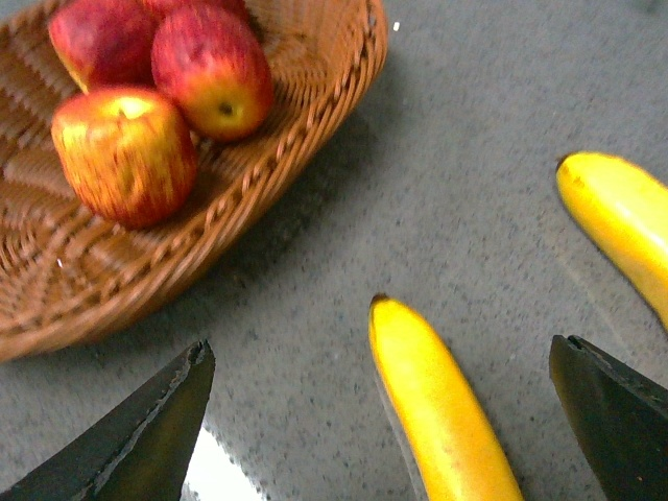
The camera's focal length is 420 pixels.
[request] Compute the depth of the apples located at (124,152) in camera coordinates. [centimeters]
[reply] The apples located at (124,152) sits about 20 cm away.
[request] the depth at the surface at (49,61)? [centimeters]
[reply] Approximately 28 cm.
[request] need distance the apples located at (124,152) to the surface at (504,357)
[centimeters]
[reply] 21 cm
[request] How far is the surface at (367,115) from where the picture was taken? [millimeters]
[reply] Maybe 297 mm.
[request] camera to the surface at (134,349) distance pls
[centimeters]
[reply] Close to 22 cm.
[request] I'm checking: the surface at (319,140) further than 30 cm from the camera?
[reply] no
